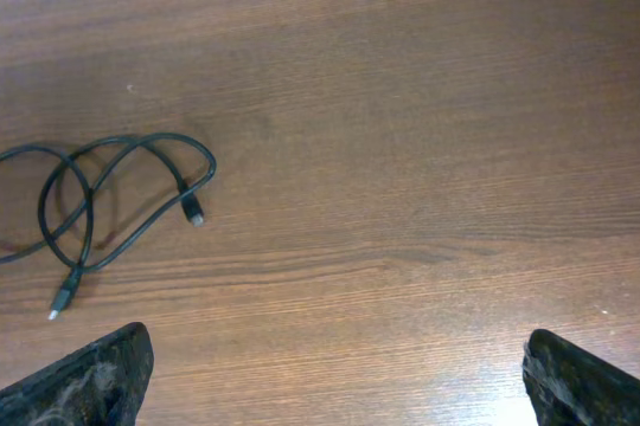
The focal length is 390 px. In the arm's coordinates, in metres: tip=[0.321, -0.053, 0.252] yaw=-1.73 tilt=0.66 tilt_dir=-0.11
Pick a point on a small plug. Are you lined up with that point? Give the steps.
Small plug: at (191, 205)
Where the gripper would land if lowered straight down: (352, 316)
Error right in the picture ≈ -0.157 m
Error up in the picture ≈ 0.102 m
Picture right, in the arm's axes = (cos(yaw), sin(yaw)) = (cos(-1.73), sin(-1.73)) = (-0.159, -0.987)
Picture up, in the arm's axes = (-sin(yaw), cos(yaw)) = (0.987, -0.159)
Move = error right · picture right + error up · picture up = -0.157 · (-0.159, -0.987) + 0.102 · (0.987, -0.159) = (0.126, 0.139) m
Target = tip + move = (0.321, -0.053) + (0.126, 0.139) = (0.447, 0.086) m
Distance to move = √(0.126² + 0.139²) = 0.188 m
Lined up (within 0.02 m)? 0.188 ≥ 0.02, so no
